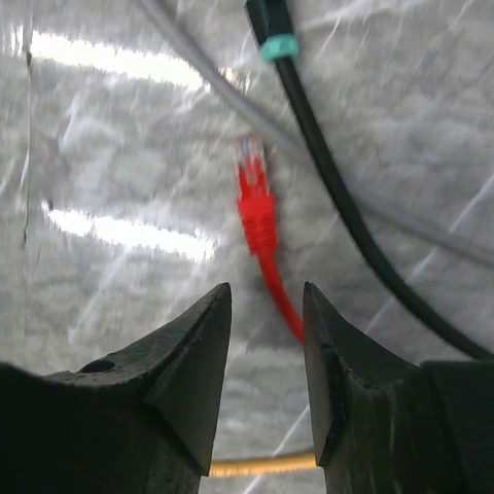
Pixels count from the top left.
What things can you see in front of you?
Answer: I can see a red cable with a clear-tipped plug, a black cable with a teal band, a grey cable, part of an orange-yellow cable, and my black gripper fingers on a grey marbled surface.
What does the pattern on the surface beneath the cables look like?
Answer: It has a grey, marble-like pattern with lighter streaks and veins.
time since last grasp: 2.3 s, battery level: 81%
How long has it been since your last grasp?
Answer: 2.3 seconds
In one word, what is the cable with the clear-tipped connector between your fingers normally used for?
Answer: Networking
